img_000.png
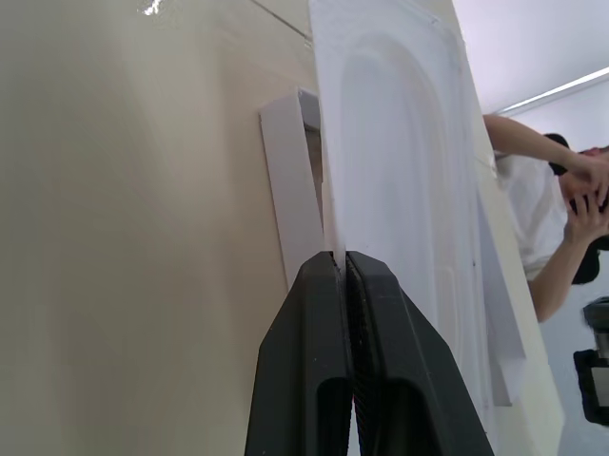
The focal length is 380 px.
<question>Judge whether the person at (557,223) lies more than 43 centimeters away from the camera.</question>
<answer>Yes</answer>
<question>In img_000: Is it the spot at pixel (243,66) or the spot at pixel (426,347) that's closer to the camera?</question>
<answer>The spot at pixel (426,347)</answer>
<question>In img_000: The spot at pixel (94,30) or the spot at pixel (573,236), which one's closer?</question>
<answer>The spot at pixel (94,30)</answer>
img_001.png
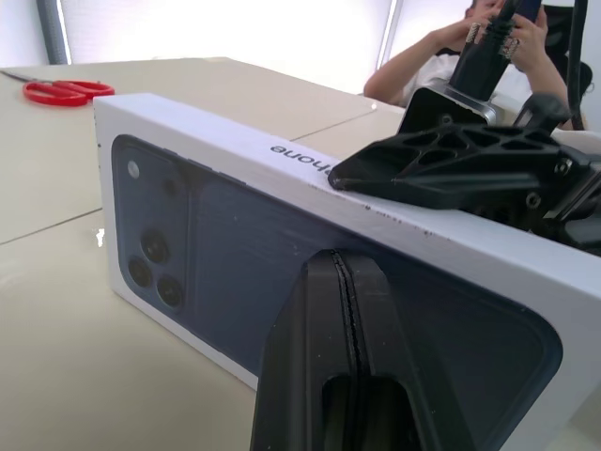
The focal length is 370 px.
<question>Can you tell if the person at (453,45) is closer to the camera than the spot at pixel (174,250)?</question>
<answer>No</answer>
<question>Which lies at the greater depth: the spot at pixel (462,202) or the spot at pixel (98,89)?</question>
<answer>The spot at pixel (98,89)</answer>
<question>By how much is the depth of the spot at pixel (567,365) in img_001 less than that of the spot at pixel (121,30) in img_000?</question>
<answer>4.5 centimeters</answer>
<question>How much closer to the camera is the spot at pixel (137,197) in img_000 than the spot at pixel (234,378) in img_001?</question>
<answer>3.1 centimeters</answer>
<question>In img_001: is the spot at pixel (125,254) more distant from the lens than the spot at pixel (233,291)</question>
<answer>Yes</answer>
